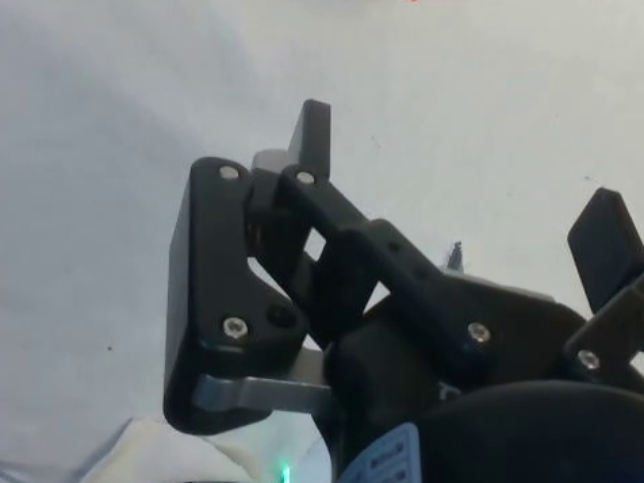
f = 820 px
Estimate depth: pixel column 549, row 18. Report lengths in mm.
496 millimeters

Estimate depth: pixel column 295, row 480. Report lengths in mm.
688 millimeters

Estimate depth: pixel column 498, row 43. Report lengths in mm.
506 millimeters

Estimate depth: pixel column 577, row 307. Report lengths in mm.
648 millimeters

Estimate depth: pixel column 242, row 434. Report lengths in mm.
717 millimeters

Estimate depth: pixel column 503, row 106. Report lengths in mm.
533 millimeters

